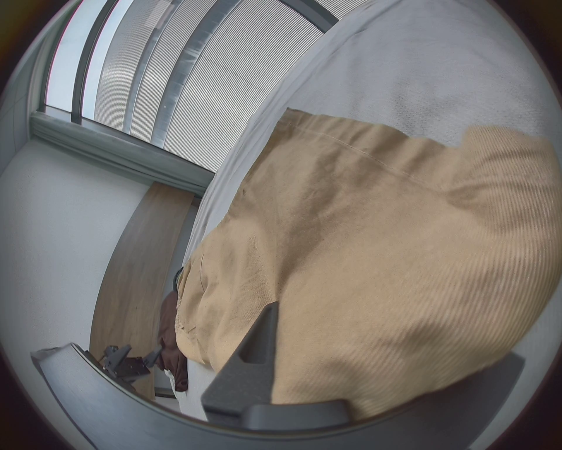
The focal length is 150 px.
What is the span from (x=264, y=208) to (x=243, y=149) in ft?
1.20

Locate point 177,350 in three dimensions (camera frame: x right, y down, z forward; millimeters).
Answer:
(-289, 349, 296)

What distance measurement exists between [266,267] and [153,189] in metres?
1.40

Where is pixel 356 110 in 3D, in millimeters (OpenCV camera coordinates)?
(64, -97, 101)

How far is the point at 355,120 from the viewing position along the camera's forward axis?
0.11 meters

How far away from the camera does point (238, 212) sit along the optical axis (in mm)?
256

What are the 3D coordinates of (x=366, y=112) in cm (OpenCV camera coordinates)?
(6.7, -8.7, 9.1)

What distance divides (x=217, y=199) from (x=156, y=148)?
42.19 inches

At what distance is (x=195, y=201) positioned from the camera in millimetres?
1230

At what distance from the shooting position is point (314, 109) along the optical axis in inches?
6.74

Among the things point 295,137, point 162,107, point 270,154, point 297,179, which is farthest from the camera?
point 162,107

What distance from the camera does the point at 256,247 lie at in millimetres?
165

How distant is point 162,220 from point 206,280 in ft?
3.40

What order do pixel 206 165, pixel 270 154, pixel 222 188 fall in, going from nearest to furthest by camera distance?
1. pixel 270 154
2. pixel 222 188
3. pixel 206 165

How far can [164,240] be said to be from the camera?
89.4cm

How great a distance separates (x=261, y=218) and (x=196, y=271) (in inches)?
8.90

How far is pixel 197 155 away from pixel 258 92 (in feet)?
2.23

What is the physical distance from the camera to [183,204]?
1127mm

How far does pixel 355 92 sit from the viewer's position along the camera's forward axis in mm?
108

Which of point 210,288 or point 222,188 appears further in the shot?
point 222,188

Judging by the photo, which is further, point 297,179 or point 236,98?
point 236,98

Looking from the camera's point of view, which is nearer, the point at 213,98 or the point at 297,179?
the point at 297,179

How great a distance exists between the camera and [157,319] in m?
0.61
